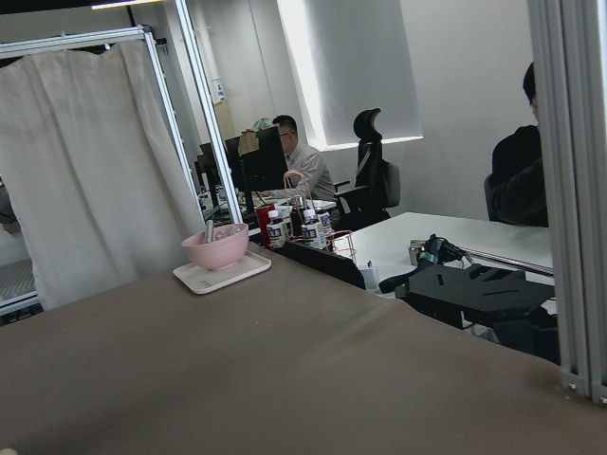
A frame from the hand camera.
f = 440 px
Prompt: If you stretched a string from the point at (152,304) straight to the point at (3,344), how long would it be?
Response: 14.6 inches.

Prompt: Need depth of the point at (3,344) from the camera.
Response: 42.3 inches.

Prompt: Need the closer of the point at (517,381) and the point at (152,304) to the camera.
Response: The point at (517,381).

